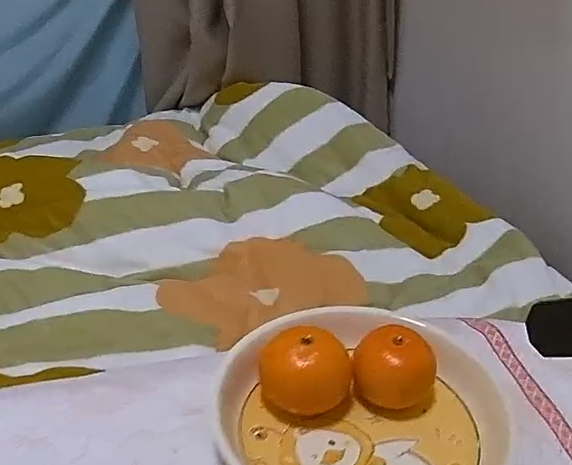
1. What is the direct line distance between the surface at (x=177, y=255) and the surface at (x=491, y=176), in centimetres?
about 76.1 centimeters
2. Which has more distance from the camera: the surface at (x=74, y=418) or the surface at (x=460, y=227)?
the surface at (x=460, y=227)
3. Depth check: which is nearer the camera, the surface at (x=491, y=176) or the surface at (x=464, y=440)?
the surface at (x=464, y=440)
